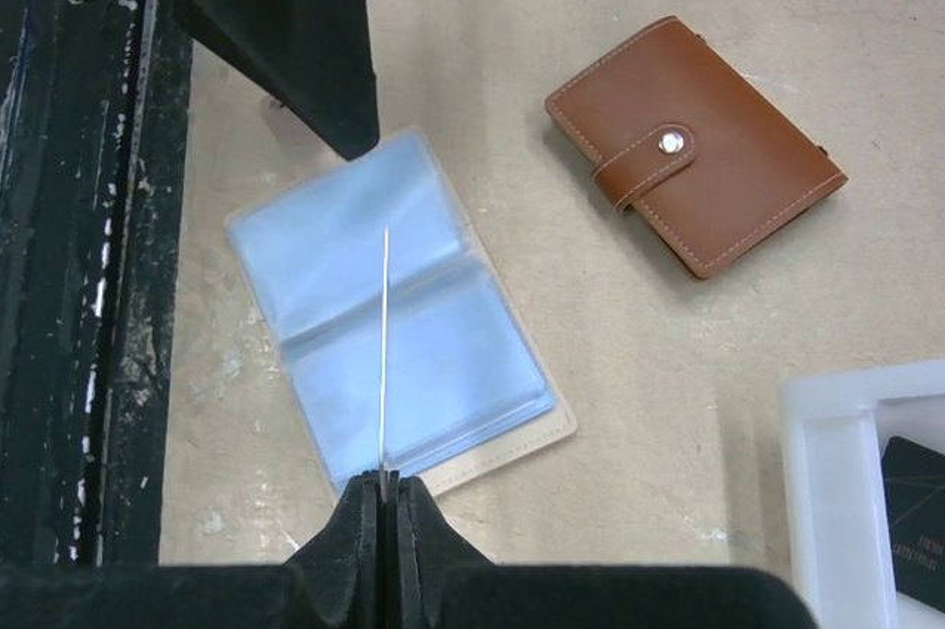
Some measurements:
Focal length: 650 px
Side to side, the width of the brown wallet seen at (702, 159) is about 0.104 metres.
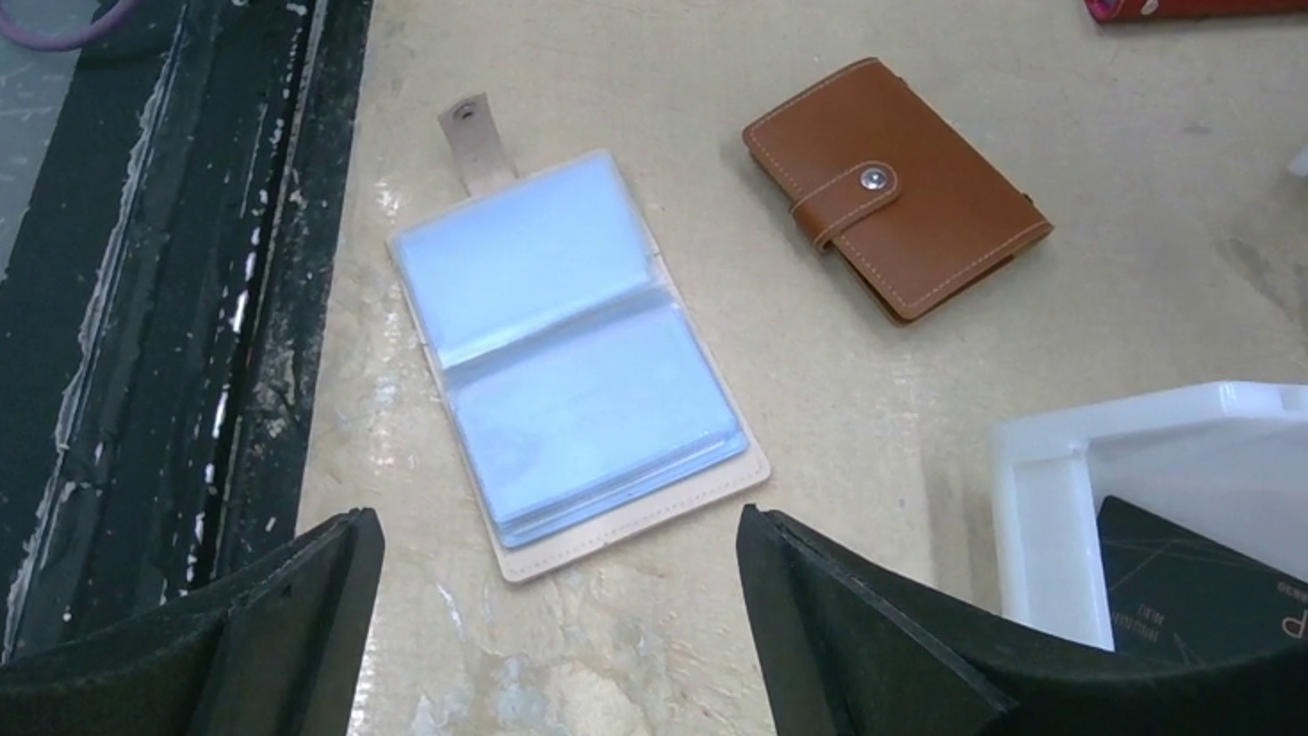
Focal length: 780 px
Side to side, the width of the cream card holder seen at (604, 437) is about 0.101 metres.
